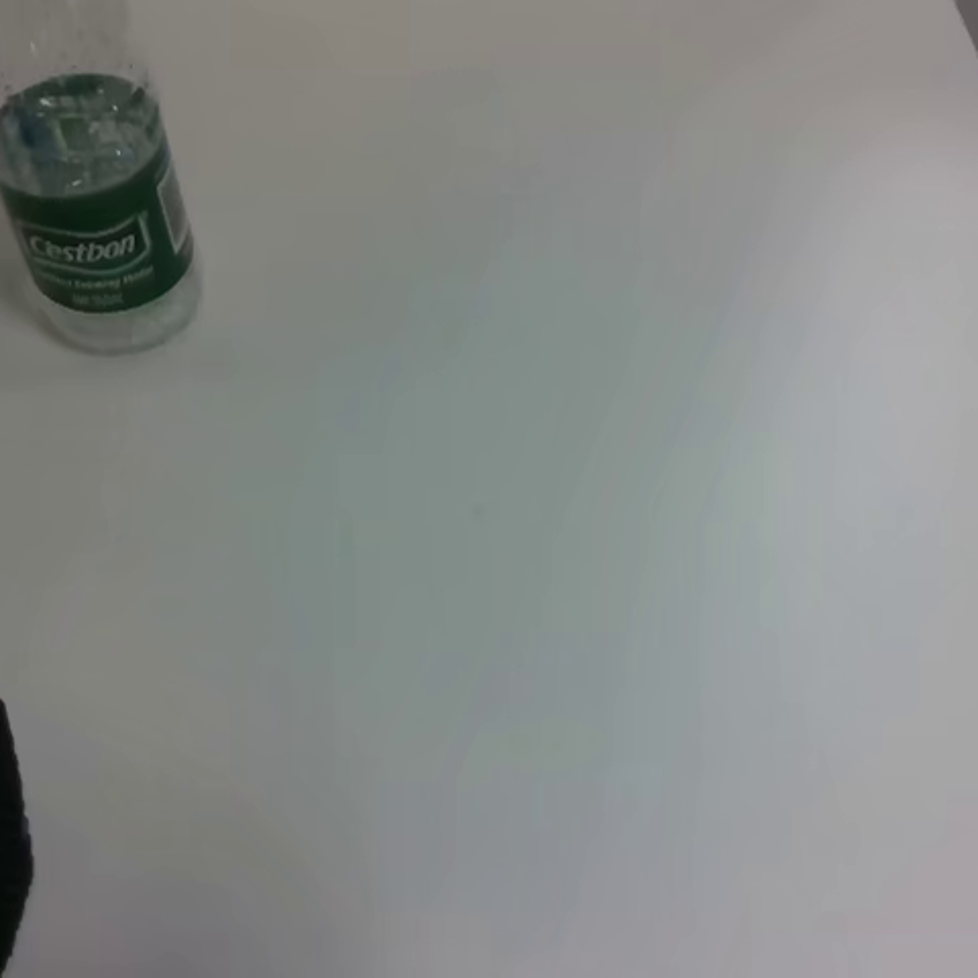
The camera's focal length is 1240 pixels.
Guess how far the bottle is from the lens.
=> 36.4 cm.
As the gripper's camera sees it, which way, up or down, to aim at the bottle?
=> Up.
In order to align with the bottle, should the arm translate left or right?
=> Left.
